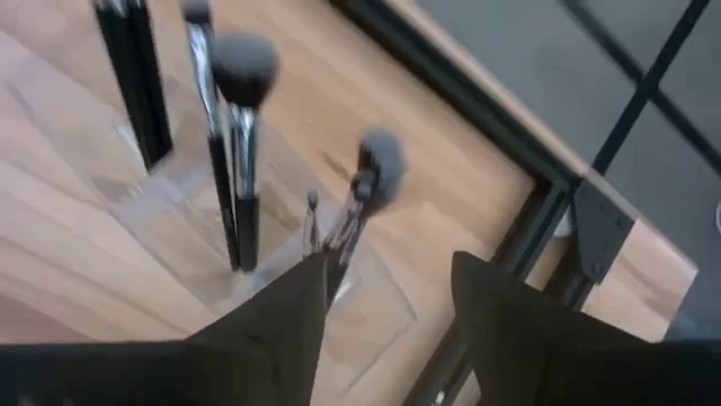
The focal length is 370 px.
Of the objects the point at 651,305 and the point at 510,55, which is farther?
the point at 510,55

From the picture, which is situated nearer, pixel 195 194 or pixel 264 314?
pixel 264 314

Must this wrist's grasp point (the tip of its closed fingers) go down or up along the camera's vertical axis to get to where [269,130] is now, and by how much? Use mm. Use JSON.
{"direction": "up", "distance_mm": 66}

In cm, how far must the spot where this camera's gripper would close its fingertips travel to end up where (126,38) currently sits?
13.0

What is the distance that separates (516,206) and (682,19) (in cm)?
177.2

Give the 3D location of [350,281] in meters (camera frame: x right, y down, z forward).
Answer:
(-0.004, 0.052, 0.251)

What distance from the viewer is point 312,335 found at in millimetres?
82

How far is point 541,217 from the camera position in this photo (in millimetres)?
264

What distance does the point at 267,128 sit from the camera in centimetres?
23.2

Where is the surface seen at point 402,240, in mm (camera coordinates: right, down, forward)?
(32, 25, 261)

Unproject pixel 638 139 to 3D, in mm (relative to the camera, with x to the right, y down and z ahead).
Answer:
(1074, -252, 1381)

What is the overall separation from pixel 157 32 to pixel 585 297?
0.348 meters

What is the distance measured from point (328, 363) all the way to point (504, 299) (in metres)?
0.201

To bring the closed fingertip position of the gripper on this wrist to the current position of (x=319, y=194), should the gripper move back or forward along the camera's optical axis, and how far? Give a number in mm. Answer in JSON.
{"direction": "forward", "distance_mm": 134}

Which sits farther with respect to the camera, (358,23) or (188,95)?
(358,23)

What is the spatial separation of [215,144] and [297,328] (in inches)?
4.06

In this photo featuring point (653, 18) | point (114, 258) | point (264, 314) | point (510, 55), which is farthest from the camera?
point (653, 18)

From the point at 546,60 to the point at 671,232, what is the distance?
88.4 cm

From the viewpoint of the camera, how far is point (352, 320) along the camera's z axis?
0.253 m

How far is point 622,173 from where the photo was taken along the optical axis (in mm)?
1367

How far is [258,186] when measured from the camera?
23.2cm

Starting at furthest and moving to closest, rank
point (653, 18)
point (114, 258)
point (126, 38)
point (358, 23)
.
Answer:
point (653, 18)
point (358, 23)
point (114, 258)
point (126, 38)

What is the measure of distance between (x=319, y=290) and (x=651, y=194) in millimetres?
1764

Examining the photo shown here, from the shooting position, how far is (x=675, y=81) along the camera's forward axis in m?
1.425

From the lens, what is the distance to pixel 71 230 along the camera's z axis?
20.5 centimetres

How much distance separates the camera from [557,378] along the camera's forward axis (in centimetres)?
6.0

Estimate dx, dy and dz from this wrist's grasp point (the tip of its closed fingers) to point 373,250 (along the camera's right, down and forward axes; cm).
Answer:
(0.1, 1.3, 14.6)
